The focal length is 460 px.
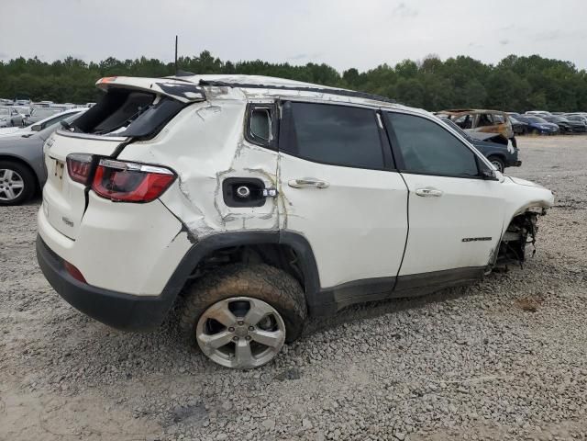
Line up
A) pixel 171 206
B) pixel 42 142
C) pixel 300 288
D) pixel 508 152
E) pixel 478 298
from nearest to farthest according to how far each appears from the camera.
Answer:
1. pixel 171 206
2. pixel 300 288
3. pixel 478 298
4. pixel 42 142
5. pixel 508 152

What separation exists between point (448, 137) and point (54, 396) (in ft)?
10.3

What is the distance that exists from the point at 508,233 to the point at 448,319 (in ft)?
3.96

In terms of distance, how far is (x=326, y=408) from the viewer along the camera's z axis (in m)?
2.56

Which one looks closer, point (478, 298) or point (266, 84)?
point (266, 84)

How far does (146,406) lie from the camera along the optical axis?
100.0 inches

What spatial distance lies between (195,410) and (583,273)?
157 inches

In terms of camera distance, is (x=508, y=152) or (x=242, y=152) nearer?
(x=242, y=152)

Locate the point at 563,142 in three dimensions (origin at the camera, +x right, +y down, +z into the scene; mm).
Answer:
(14874, -4268, 25516)

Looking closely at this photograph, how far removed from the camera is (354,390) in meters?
2.73

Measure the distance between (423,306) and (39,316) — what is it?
297 cm

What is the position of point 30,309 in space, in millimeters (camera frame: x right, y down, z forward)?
(-2022, 681, 3566)

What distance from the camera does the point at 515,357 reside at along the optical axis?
3072 millimetres

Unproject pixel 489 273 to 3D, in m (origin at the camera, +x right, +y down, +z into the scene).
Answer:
(1.72, 0.46, 4.07)

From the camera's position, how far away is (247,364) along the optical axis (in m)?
2.83

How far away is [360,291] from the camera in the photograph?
10.3ft

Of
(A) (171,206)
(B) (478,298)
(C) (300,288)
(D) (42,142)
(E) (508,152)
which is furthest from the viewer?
(E) (508,152)

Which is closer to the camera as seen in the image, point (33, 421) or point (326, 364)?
point (33, 421)

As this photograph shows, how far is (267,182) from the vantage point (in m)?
2.62

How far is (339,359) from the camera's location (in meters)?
3.02

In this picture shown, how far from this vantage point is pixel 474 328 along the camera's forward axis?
3.46 metres

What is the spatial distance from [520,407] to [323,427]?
3.71ft

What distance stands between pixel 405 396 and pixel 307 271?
912 millimetres
